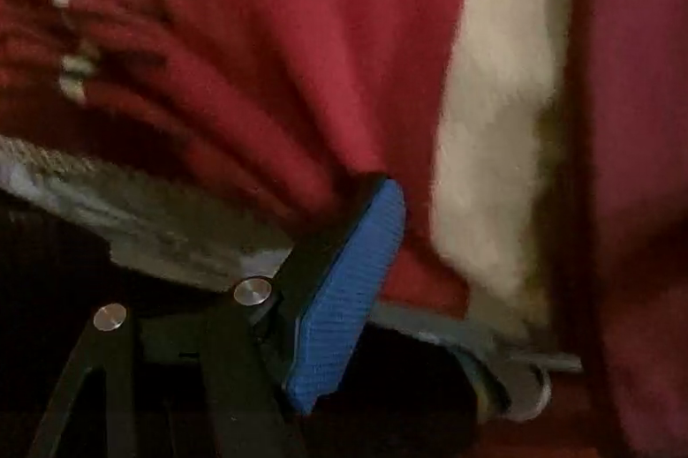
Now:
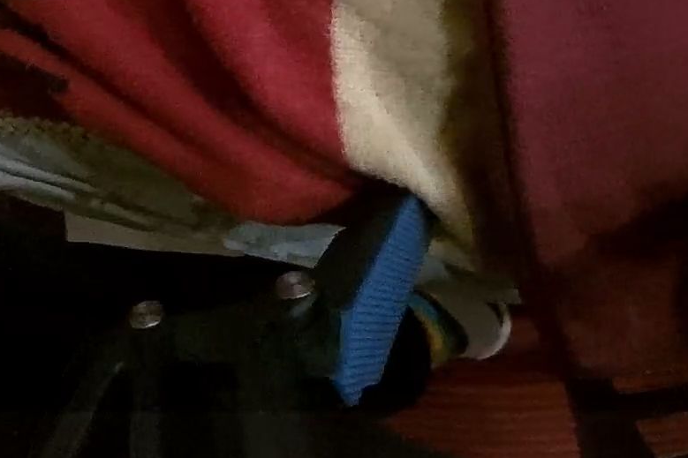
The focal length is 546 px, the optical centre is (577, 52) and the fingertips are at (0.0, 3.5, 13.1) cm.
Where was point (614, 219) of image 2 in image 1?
[666, 277]
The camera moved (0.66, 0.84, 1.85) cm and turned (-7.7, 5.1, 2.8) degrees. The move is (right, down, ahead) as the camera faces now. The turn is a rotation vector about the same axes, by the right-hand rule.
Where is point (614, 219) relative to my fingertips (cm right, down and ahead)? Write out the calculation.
Match in image 1: (666, 277)
Lens distortion: too large to triangulate
Depth by eye ≈ 10.5 cm
Right of the camera = (x - centre x) * depth / focal length = (614 - 577) * 10.5 / 546 = 0.7 cm
Down from the camera = (y - centre y) * depth / focal length = (219 - 52) * 10.5 / 546 = 3.2 cm
From the fingertips = (right, down, depth) - fingertips = (0.7, 3.2, 10.5) - (0.0, 3.5, 13.1) = (0.7, -0.3, -2.6) cm
Between the fingers? yes
